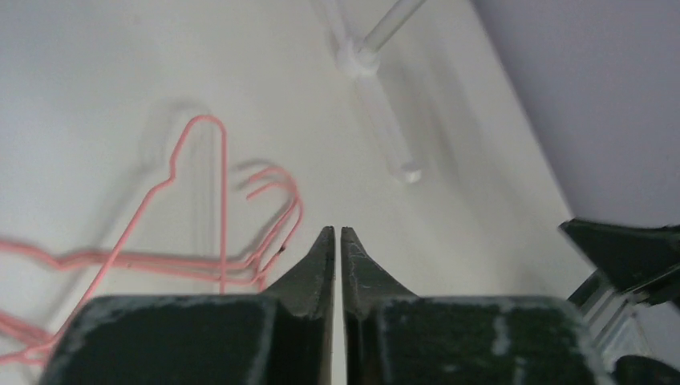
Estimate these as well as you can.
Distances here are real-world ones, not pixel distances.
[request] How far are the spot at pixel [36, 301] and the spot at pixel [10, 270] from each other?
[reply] 2.9 centimetres
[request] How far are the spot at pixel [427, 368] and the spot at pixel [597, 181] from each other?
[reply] 80.7 centimetres
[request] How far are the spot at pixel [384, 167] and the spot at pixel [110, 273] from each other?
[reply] 32.1 centimetres
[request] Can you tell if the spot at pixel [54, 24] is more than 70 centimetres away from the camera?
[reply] no
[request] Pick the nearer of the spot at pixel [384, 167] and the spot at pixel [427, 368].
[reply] the spot at pixel [427, 368]
